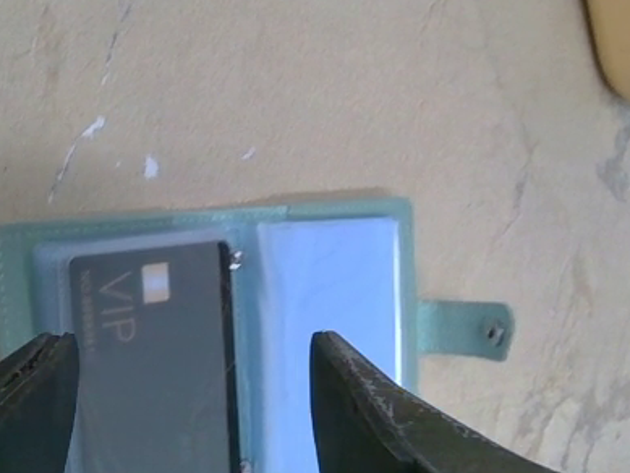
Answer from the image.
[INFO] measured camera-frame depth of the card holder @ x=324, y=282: 24.2 cm
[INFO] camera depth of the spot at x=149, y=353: 19.6 cm
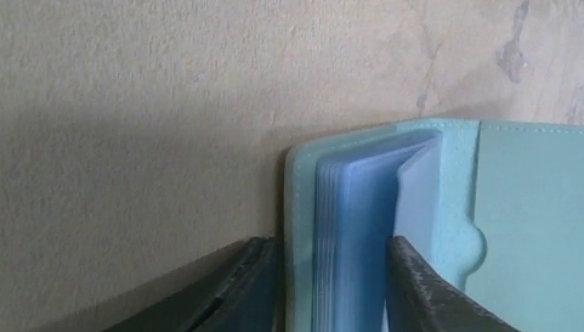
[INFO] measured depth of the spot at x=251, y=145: 14.6 cm
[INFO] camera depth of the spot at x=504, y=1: 23.4 cm
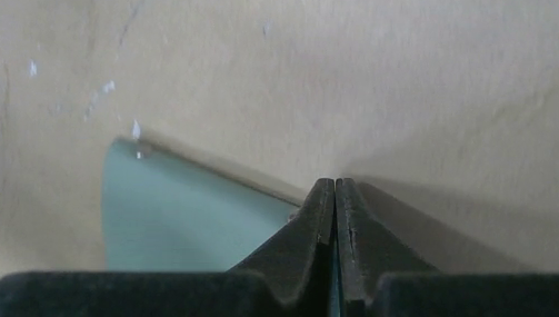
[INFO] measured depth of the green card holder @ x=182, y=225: 19.9 cm
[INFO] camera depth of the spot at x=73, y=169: 24.2 cm
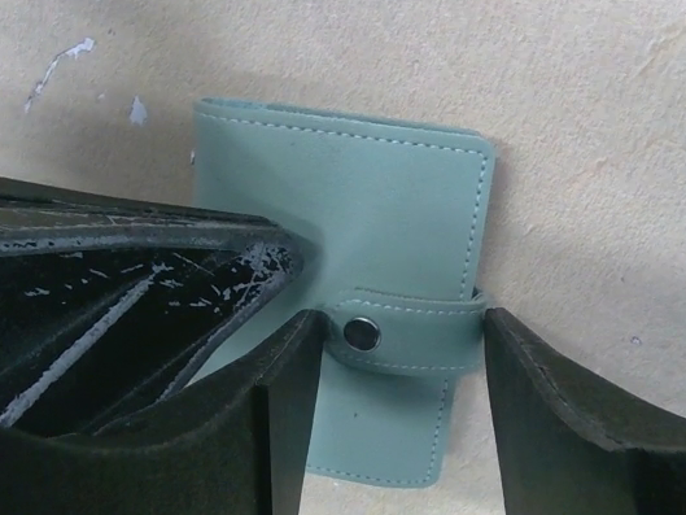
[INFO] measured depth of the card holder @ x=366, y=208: 14.1 cm
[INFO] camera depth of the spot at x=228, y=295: 12.9 cm
